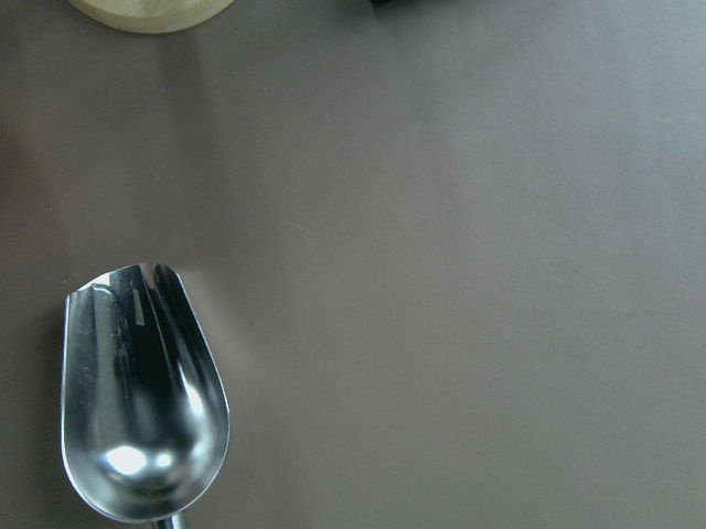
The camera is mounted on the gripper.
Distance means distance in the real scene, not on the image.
Operator: how far apart point [686, 180] and point [483, 427]
Tell me briefly.
Robot: Best guess: 20.7cm.
Operator: Distance between point [265, 401] and point [337, 186] please
Tell me briefly.
Robot: About 14.6cm.
Operator: How far from point [617, 270] is point [18, 126]? Tell me briefly.
Robot: Roughly 39.4cm.
Operator: Depth to point [265, 401], please. Tell me briefly.
Robot: 32.8cm or so.
